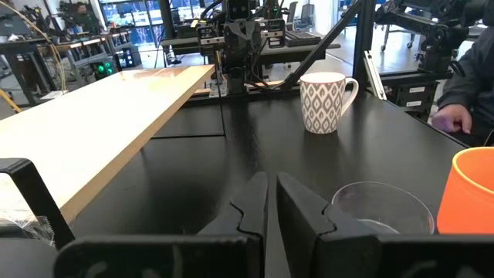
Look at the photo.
- State whether the orange handled mug lies to the right or left of the cup as seen in the image.
- right
- Is the small handle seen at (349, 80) located at a straight-line distance greater than 18 cm from the gripper's fingertips?
- yes
- Compared with the orange handled mug, is the cup down or up in the picture?
- up
- From the camera's point of view, does the small handle need to move closer or farther to get to the orange handled mug?
- closer
- Does a 20 cm forward stroke of the gripper carry the fingertips past the cup?
- no
